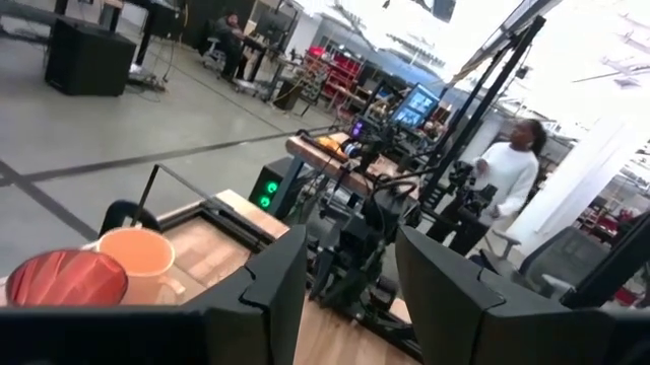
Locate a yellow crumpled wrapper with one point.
not found

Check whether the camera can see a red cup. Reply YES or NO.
YES

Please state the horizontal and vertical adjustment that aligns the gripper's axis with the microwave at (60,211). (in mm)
no microwave in this image

